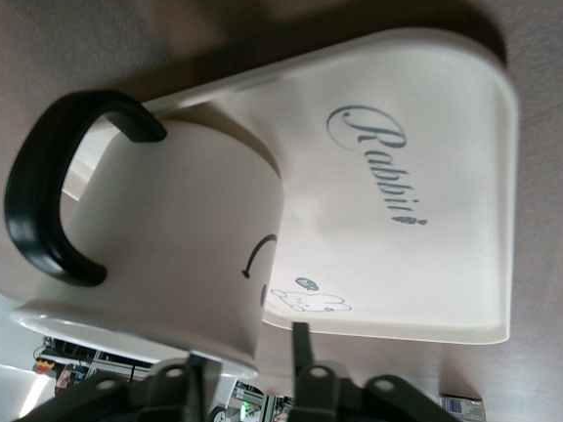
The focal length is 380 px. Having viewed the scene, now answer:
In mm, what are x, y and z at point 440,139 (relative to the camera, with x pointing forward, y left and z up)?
(140, -59, 26)

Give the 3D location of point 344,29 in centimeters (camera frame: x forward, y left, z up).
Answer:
(11.4, -1.9, 5.5)

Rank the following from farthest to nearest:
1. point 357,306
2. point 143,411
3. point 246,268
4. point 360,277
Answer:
point 357,306 > point 360,277 > point 246,268 > point 143,411

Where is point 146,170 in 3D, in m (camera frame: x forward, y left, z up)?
(0.135, 0.048, 0.015)

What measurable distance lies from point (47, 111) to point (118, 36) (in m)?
0.043

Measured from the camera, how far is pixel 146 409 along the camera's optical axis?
0.093 meters

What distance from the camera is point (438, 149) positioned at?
14.5 centimetres

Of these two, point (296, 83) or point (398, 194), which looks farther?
point (398, 194)

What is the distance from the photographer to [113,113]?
0.122m

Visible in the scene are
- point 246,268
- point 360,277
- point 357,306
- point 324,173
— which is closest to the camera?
point 246,268

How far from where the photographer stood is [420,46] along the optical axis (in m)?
0.107

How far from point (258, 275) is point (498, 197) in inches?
4.23

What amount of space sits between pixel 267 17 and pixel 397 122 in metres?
0.058

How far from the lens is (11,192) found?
95mm

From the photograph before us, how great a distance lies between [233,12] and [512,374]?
0.507 m

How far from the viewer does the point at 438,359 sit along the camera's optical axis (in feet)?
1.485

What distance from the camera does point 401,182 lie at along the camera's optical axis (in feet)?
0.548

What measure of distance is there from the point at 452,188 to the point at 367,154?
41mm

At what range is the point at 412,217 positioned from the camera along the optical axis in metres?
0.190

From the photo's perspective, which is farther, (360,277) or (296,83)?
(360,277)

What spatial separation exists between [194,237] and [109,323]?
37mm

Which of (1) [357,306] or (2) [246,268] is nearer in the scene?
(2) [246,268]

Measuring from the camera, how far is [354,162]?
0.530 feet
